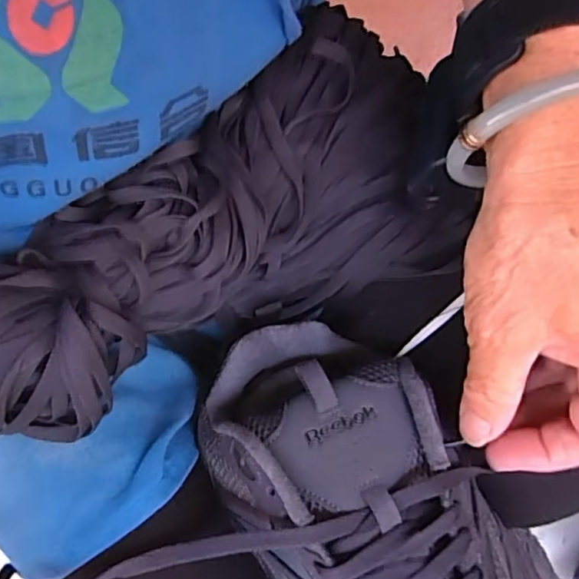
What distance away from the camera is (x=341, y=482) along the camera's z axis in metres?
0.241

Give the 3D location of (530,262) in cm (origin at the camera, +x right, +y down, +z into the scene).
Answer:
(8.1, -0.7, 21.4)

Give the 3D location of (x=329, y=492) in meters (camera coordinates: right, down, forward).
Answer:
(0.015, 0.090, 0.238)

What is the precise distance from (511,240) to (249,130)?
0.152 m

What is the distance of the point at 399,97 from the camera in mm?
338

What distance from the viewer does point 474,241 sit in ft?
0.747

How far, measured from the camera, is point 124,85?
8.95 inches

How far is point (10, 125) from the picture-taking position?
0.701 ft

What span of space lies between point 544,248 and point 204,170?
0.501 ft

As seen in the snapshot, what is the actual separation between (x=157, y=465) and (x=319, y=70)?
0.230 meters

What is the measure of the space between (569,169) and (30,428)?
247 mm

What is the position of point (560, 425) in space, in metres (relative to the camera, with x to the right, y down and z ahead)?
(0.102, 0.056, 0.232)

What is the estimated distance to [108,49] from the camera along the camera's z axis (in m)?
0.214

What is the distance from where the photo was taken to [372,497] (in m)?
0.238

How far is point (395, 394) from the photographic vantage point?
0.870 ft

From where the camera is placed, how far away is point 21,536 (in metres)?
0.246
